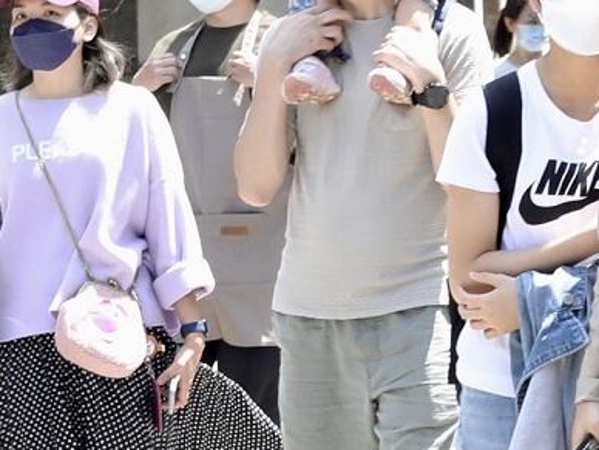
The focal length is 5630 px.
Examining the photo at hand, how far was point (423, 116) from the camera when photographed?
1207 cm

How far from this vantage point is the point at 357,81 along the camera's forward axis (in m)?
12.2

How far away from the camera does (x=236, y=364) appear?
17.8 metres

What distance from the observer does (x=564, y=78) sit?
1088 centimetres

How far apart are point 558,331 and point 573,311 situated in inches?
2.8

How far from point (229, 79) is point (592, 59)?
6.50 meters

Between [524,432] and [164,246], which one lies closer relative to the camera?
[524,432]

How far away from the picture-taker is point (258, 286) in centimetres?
1754

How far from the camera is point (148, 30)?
108 feet

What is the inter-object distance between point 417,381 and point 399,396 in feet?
0.19

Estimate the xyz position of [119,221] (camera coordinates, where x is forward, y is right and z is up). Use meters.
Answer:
(13.71, -0.44, 0.01)

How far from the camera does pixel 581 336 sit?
1026 cm

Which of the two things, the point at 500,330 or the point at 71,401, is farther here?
the point at 71,401

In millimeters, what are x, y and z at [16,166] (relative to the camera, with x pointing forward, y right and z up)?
(13646, -685, 142)

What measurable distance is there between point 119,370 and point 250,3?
440cm

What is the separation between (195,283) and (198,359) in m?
0.24

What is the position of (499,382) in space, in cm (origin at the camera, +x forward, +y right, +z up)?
(1086, 39, -30)

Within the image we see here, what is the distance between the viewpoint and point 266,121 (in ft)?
39.9

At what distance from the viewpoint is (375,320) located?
12289mm

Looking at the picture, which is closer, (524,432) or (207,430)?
(524,432)

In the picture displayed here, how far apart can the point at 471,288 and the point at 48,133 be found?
318 centimetres
